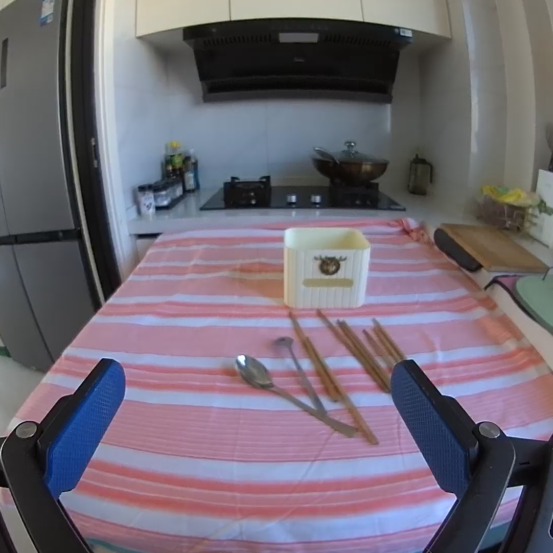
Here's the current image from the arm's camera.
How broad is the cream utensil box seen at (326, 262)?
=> The real-world width of the cream utensil box seen at (326, 262) is close to 15.7 cm.
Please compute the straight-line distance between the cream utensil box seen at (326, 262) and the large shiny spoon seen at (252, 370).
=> Measured point to point, the cream utensil box seen at (326, 262) and the large shiny spoon seen at (252, 370) are 23.6 cm apart.
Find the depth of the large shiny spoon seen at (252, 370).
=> From the lens, the large shiny spoon seen at (252, 370) is about 44.6 cm away.
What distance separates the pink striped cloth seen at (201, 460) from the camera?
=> Looking through the camera, the pink striped cloth seen at (201, 460) is about 31.1 cm away.
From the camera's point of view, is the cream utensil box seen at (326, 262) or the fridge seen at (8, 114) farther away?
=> Of the fridge seen at (8, 114) and the cream utensil box seen at (326, 262), the one farther from the camera is the fridge.
